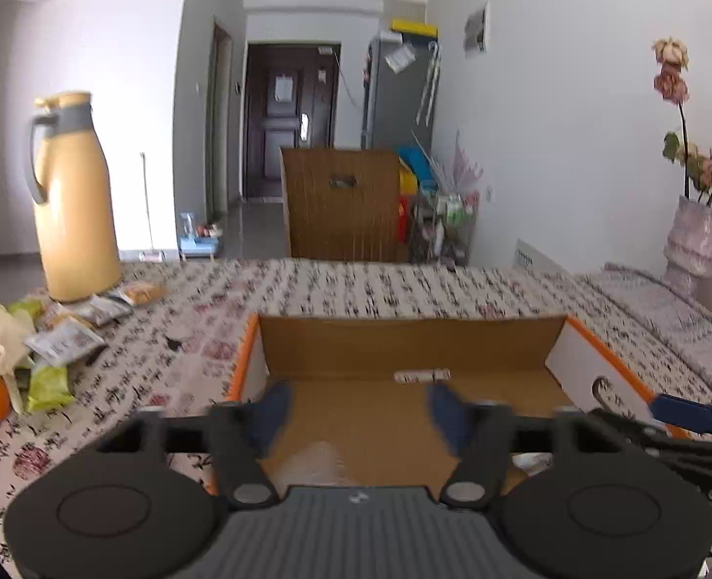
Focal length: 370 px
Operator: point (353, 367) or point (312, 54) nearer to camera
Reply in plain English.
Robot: Point (353, 367), it seems.
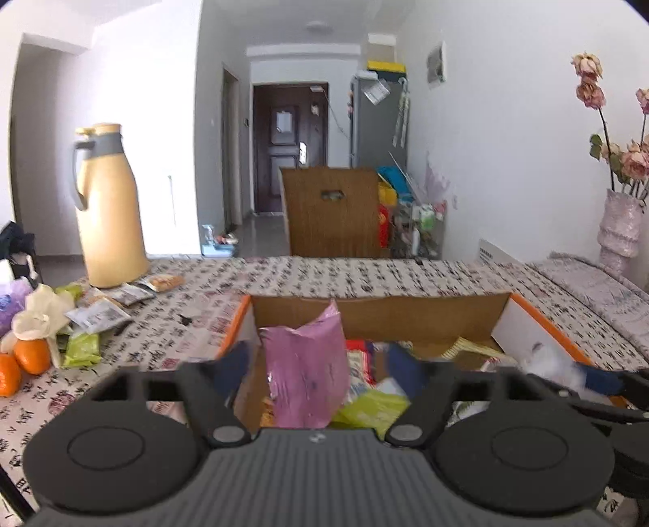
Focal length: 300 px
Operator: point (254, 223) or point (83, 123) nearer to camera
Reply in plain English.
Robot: Point (83, 123), it seems.
